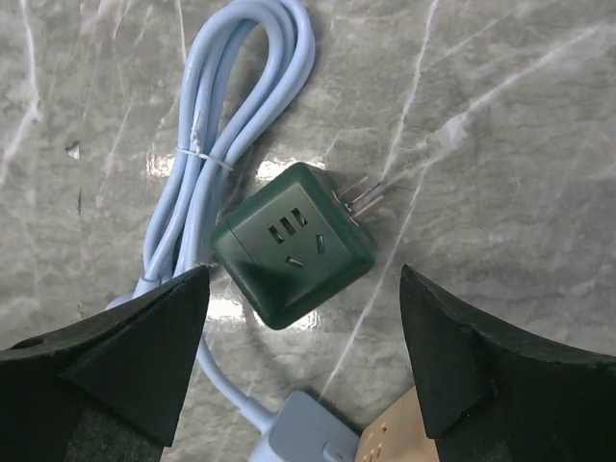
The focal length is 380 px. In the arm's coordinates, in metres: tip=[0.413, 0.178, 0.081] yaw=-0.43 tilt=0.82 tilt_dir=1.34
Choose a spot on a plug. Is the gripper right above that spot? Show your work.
Plug: pixel (289, 250)
Spot straight below the gripper: (308, 270)
Offset right in the picture ≈ -0.008 m
Offset up in the picture ≈ 0.008 m
Picture right, in the arm's axes = (cos(yaw), sin(yaw)) = (cos(-0.43), sin(-0.43)) = (0.909, -0.417)
Picture up, in the arm's axes = (-sin(yaw), cos(yaw)) = (0.417, 0.909)
Move = offset right * picture right + offset up * picture up = -0.008 * (0.909, -0.417) + 0.008 * (0.417, 0.909) = (-0.004, 0.011) m
Goal = tip + move = (0.413, 0.178) + (-0.004, 0.011) = (0.409, 0.189) m
Distance to move = sqrt((-0.004)^2 + 0.011^2) = 0.012 m
Lined up (within 0.02 m)? 0.012 < 0.02, so yes
